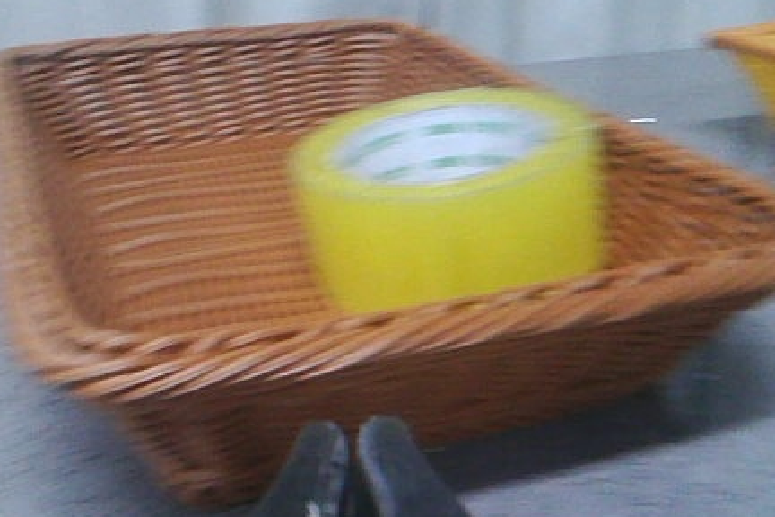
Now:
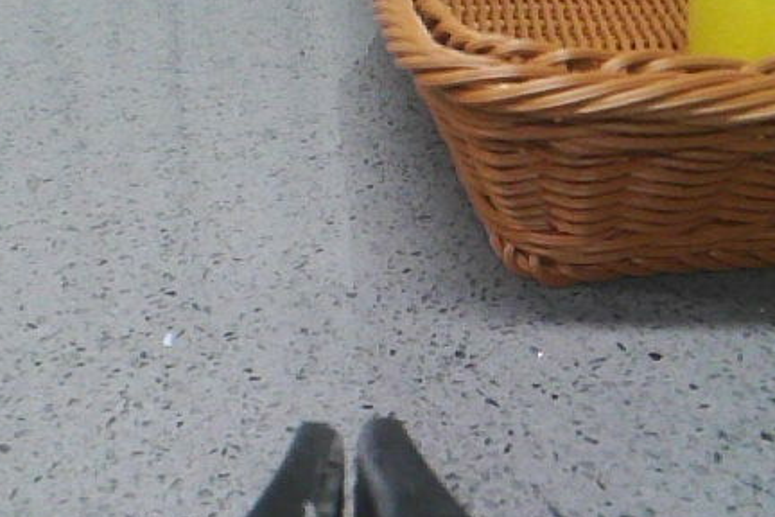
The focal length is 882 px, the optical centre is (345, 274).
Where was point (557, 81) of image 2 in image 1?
[160, 370]
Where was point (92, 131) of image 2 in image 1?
out of view
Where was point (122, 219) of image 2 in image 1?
out of view
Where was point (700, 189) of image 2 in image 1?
[310, 417]
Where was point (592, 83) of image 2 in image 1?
[190, 366]
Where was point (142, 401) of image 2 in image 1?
out of view
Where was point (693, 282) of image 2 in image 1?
hidden
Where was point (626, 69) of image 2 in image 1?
[221, 345]
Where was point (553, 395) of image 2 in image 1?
out of view
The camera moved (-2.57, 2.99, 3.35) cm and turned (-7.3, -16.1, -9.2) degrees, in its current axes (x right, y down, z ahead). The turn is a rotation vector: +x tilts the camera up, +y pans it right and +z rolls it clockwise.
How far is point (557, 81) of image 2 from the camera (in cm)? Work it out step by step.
Match in image 1: (160, 370)
Lens distortion: small
Corrected for the turn = (160, 370) rotated by (7.3, 16.1, 9.2) degrees = (406, 246)
Shift in y = 246 - 81 = 165 px
Pixels from centre = 246 - 274 = -28 px
Depth = (focal length × move down - pixels from centre × move ahead) / shift = (882 × 2.99 - (-28) × 3.35) / 165 = (2637.18 - (-93.8)) / 165 = 2730.98 / 165 = 16.6 cm
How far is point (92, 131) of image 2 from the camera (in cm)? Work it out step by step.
Match in image 1: out of view, so can't triangulate
Estimated depth ≈ 30.2 cm
